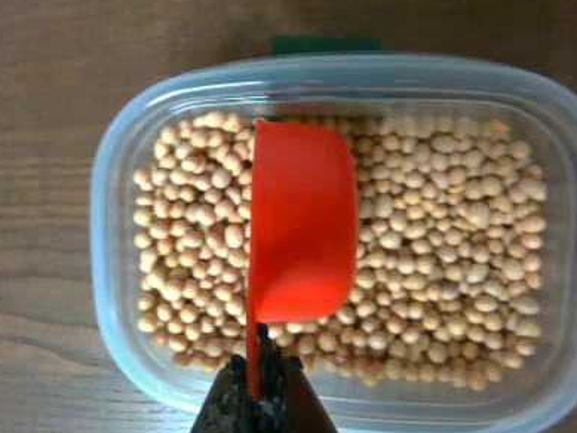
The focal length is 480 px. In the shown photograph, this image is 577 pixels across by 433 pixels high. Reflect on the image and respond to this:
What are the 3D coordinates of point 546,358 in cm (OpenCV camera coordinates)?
(8.0, 4.4, 15.5)

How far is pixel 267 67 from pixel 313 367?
10.5cm

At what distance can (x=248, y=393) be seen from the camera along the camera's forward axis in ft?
0.273

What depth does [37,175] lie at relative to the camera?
0.235 m

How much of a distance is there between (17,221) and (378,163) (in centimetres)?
18.6

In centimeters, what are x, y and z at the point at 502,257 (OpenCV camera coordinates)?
(7.3, 1.4, 17.2)

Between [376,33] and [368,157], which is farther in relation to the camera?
[376,33]

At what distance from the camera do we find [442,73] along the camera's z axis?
14.2cm

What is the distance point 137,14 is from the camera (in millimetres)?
221

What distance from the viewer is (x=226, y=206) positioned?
6.73 inches

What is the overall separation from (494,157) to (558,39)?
76mm

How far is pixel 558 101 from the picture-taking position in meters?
0.139

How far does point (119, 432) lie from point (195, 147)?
0.560 ft

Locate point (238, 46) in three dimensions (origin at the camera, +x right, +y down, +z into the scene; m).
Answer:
(-0.023, -0.076, 0.217)

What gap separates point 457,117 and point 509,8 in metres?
0.074

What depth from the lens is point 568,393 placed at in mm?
146

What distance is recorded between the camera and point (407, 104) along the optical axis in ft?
0.504

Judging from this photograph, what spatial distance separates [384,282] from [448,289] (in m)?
0.022

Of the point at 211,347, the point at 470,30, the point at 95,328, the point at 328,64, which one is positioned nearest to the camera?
the point at 328,64

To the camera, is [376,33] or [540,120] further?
[376,33]

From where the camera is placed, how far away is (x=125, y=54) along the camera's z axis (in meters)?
0.223

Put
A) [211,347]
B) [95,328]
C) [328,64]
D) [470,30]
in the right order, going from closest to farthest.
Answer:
[328,64] → [211,347] → [470,30] → [95,328]
